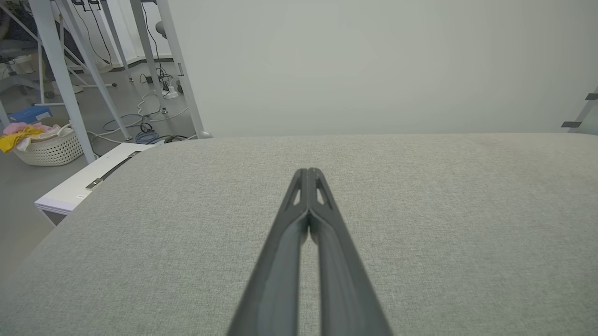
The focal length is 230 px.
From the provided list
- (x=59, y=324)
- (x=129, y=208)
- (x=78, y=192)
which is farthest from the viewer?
(x=78, y=192)

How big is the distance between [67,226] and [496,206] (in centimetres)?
57.9

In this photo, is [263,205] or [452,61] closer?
[263,205]

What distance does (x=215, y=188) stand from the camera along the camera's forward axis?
33.4cm

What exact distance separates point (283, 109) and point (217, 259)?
516mm

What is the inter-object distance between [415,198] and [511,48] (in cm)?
57.0

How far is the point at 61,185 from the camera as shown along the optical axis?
0.666 metres

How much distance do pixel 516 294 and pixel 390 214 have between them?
134 mm

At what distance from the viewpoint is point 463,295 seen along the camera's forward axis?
204mm

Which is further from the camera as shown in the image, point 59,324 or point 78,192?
point 78,192

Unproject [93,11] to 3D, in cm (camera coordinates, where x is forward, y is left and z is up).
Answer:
(208.3, 197.3, 142.6)

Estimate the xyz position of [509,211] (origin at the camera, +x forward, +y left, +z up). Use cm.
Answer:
(27.7, -26.7, -6.6)

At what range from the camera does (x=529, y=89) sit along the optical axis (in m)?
0.610

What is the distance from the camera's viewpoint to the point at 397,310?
198 mm

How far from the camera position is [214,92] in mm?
669

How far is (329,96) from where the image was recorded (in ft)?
2.154

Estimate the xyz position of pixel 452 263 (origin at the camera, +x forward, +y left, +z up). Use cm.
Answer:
(22.7, -15.8, -10.7)

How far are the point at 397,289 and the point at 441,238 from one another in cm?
8.5

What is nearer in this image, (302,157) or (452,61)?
(302,157)

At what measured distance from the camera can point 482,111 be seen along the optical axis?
2.152 feet

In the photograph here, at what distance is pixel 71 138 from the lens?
1.049m

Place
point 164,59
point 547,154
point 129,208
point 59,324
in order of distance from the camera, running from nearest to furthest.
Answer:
point 59,324
point 129,208
point 547,154
point 164,59

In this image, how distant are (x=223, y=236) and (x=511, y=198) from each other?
377 millimetres
